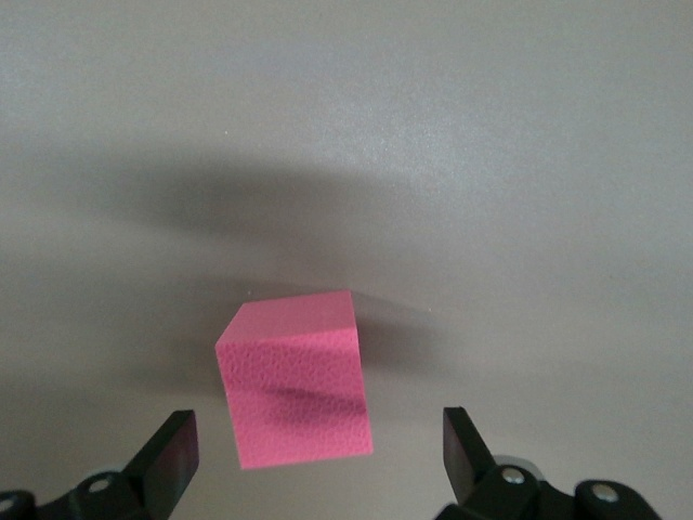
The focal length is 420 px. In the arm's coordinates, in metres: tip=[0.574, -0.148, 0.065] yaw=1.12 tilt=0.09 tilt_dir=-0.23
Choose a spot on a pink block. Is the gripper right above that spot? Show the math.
Pink block: at (287, 351)
Going straight down, the gripper lands at: (322, 395)
Offset right in the image ≈ -0.014 m
Offset up in the image ≈ 0.020 m
Image right, in the arm's axes = (cos(yaw), sin(yaw)) = (cos(1.12), sin(1.12)) = (0.436, 0.900)
Image up, in the arm's axes = (-sin(yaw), cos(yaw)) = (-0.900, 0.436)
Move = offset right · image right + offset up · image up = -0.014 · (0.436, 0.900) + 0.020 · (-0.900, 0.436) = (-0.024, -0.004) m
Goal = tip + move = (0.574, -0.148) + (-0.024, -0.004) = (0.550, -0.152) m
Distance to move = √((-0.024)² + (-0.004)²) = 0.024 m
Lined up (within 0.02 m)? 0.024 ≥ 0.02, so no
